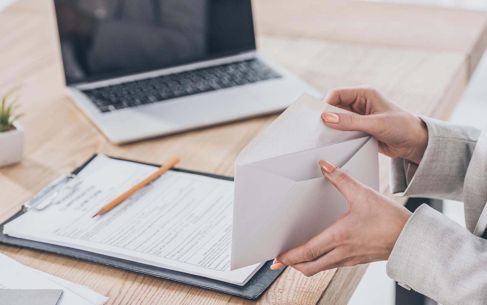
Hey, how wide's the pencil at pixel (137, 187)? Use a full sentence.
Side to side, the width of the pencil at pixel (137, 187) is about 0.6 centimetres.
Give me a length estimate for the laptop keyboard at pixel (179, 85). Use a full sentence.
The overall length of the laptop keyboard at pixel (179, 85) works out to 26.3 centimetres.
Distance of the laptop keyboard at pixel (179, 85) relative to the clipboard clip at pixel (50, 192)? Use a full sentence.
The 3D distance between the clipboard clip at pixel (50, 192) and the laptop keyboard at pixel (179, 85) comes to 28.9 centimetres.
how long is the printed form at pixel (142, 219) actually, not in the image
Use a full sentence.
From one end to the other, the printed form at pixel (142, 219) is roughly 27.4 centimetres.
